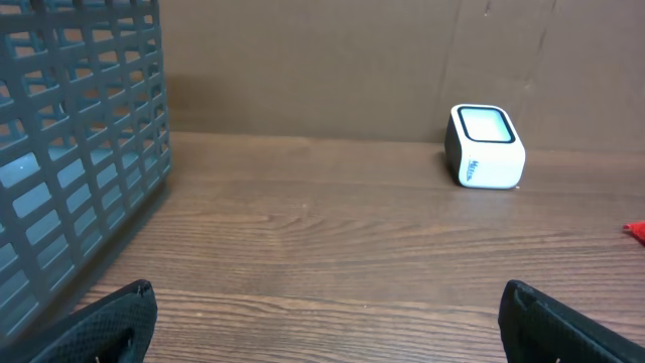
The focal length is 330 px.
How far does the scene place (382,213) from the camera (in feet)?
1.360

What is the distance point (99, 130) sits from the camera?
0.270 meters

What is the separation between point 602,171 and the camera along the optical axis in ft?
1.731

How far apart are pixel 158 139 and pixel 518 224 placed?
17.39 inches

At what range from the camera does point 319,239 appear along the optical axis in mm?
369

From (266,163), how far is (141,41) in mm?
248

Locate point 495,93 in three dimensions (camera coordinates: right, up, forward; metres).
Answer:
(0.297, 0.155, 0.566)

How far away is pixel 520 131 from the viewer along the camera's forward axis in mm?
597

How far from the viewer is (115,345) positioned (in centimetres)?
7.9

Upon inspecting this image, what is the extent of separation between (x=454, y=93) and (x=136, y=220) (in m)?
0.522

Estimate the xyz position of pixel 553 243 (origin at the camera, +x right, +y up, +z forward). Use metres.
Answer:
(0.263, -0.070, 0.372)

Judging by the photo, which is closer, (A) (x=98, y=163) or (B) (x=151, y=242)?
(A) (x=98, y=163)

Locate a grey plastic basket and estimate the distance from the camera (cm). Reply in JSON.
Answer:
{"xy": [70, 151], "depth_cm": 23.7}

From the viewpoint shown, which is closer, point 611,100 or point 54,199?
point 54,199

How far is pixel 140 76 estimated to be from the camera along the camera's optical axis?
1.116ft

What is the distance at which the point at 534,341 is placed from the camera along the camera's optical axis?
7.2 centimetres

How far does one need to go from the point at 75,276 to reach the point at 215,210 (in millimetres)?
167

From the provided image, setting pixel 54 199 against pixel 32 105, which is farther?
pixel 54 199
